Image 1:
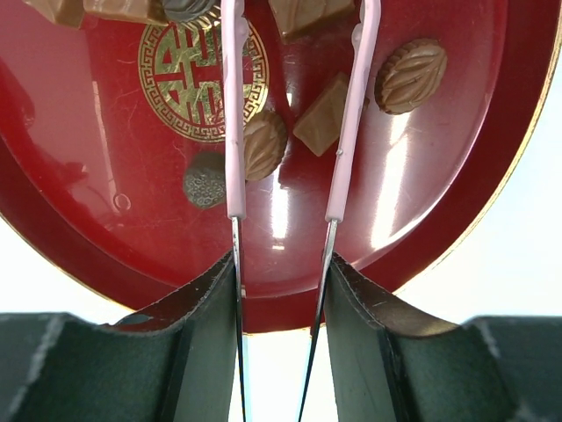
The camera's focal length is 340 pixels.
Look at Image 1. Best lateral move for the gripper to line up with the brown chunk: left.
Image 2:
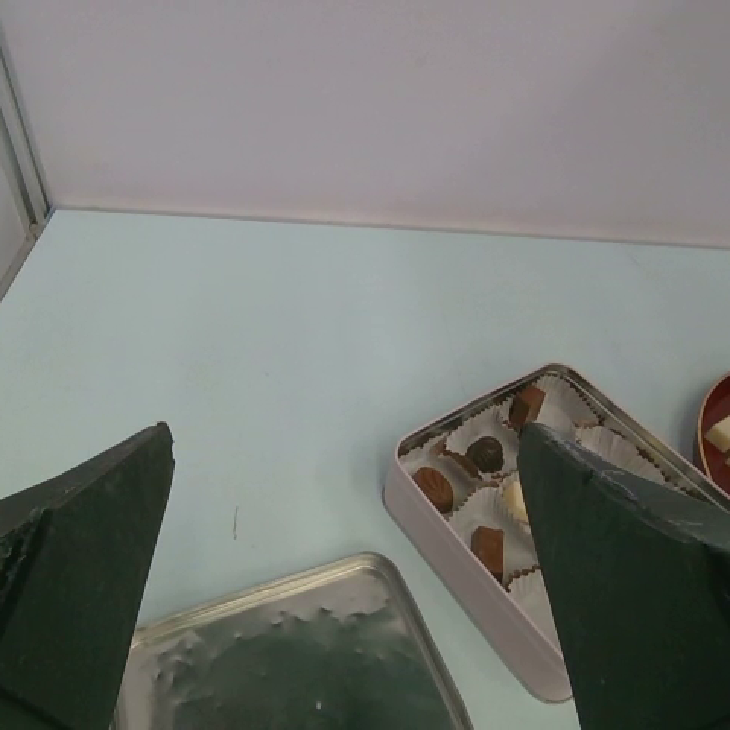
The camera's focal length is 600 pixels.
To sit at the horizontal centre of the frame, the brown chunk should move left.
